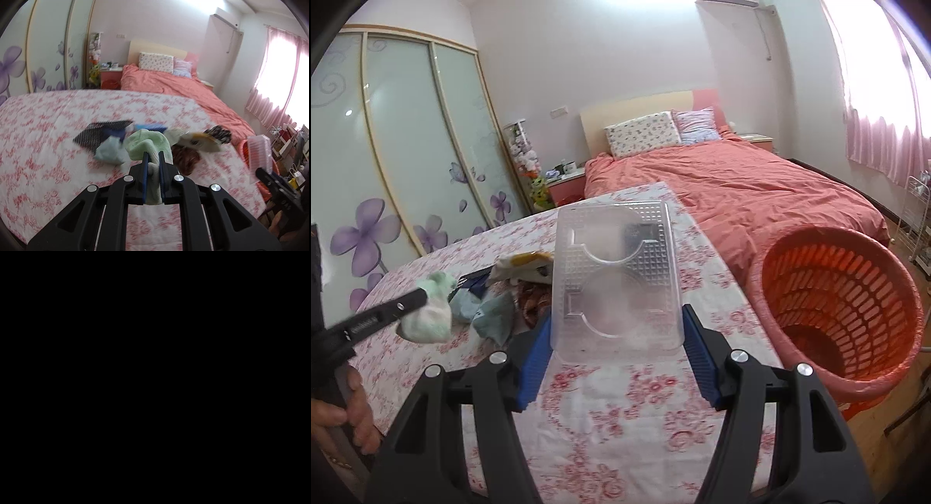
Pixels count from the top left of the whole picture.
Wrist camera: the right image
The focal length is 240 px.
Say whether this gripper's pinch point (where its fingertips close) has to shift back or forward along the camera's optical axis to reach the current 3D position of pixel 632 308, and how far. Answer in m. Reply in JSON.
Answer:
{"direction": "back", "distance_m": 0.023}

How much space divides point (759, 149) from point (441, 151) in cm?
244.1

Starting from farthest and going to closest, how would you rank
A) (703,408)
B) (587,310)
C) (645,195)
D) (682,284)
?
(645,195)
(682,284)
(703,408)
(587,310)

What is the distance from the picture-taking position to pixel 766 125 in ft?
7.261

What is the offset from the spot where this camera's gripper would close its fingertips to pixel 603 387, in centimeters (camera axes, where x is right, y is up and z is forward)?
(-1.5, -7.7, 5.1)

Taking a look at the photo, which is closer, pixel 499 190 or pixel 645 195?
pixel 645 195

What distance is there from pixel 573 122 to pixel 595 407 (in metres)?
2.556

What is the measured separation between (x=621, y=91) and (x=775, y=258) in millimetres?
2426

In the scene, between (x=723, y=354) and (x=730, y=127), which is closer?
(x=723, y=354)

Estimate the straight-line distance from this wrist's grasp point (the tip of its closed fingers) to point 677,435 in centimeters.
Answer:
10.2

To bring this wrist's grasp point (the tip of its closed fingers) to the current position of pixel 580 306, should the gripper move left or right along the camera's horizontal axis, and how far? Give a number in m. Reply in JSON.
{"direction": "left", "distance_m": 0.019}

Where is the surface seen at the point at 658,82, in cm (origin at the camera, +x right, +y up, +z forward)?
(40.2, 177.6, 199.6)

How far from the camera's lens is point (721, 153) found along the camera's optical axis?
1.631 metres

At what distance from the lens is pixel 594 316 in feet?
0.348

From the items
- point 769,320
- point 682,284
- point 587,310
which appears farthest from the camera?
point 682,284

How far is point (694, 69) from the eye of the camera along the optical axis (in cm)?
190.1

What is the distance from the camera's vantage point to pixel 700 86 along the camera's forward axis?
2.012 meters

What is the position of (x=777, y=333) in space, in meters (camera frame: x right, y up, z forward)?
(0.149, -0.075, 0.179)

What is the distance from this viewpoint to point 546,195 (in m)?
2.398

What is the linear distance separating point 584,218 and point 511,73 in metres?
2.788

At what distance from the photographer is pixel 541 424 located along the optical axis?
156 mm

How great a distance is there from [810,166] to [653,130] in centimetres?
204.7

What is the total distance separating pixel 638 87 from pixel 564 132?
914 millimetres

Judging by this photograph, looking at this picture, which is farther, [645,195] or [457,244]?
[457,244]

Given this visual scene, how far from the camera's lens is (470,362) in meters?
0.225

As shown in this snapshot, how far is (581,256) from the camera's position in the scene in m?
0.118

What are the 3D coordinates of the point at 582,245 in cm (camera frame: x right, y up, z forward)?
(-1.9, 0.4, 12.0)
